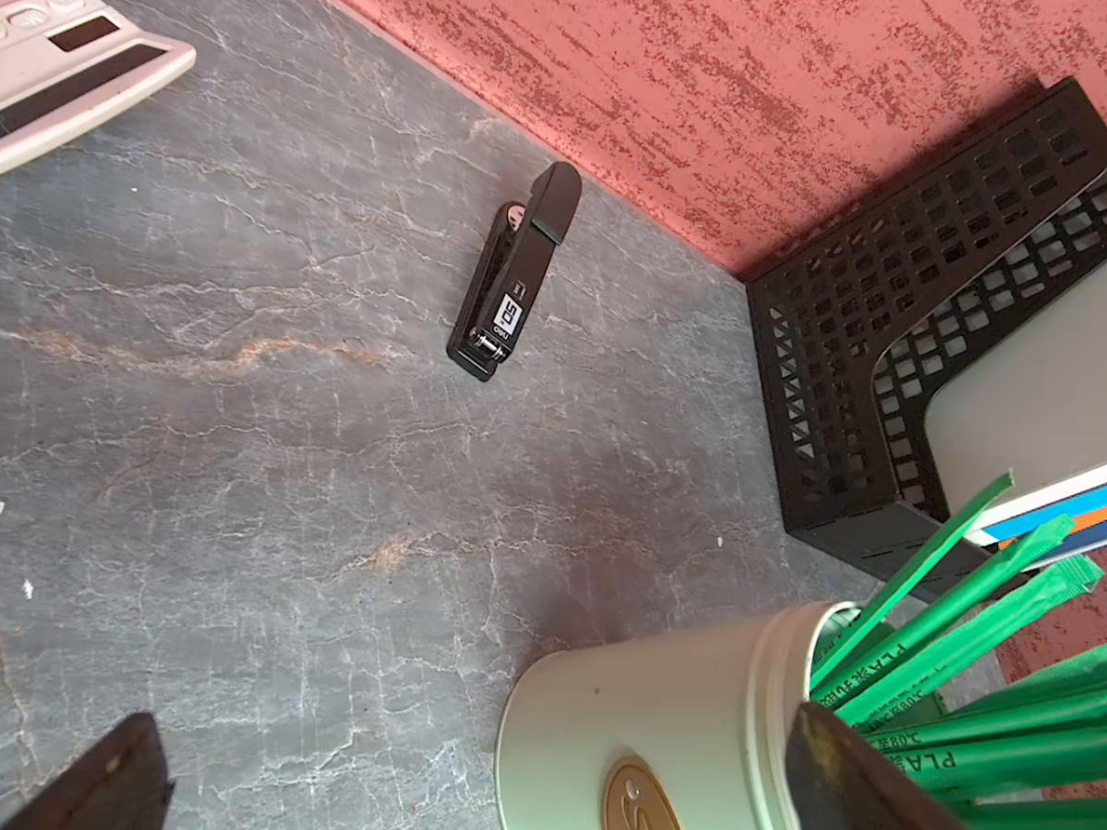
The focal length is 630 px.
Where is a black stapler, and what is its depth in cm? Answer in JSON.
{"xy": [527, 231], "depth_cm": 38.9}
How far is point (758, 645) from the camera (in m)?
0.220
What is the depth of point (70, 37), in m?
0.281
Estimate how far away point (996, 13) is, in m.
0.448
